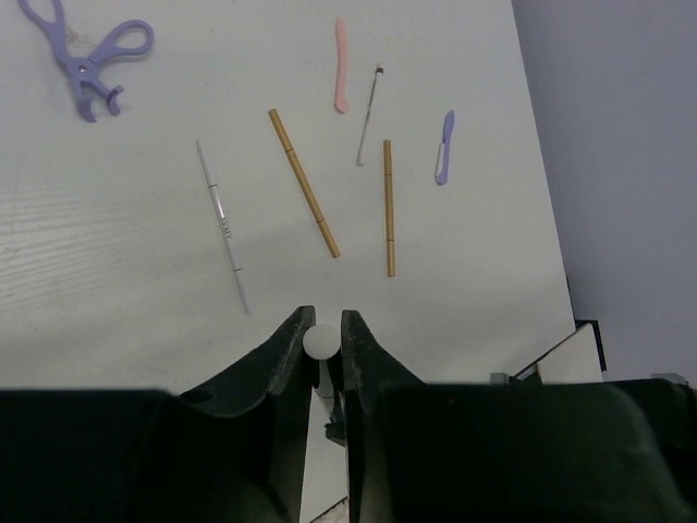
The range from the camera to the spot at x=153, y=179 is 32.9 centimetres.
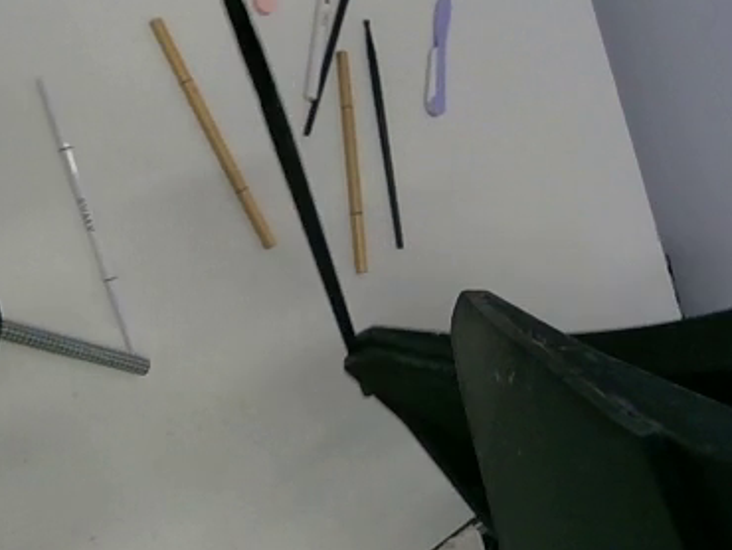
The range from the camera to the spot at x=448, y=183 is 58.3 centimetres.
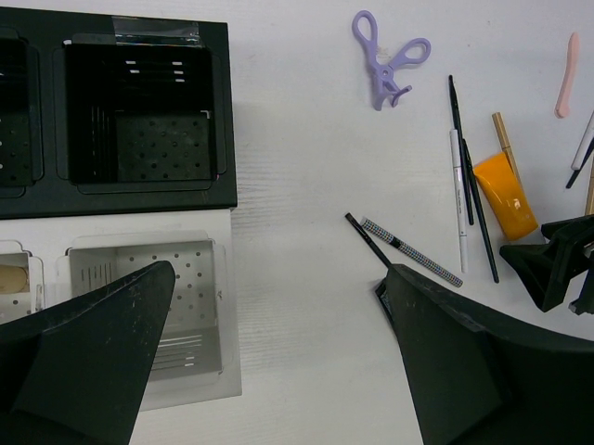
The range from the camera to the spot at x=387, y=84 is 35.2 centimetres.
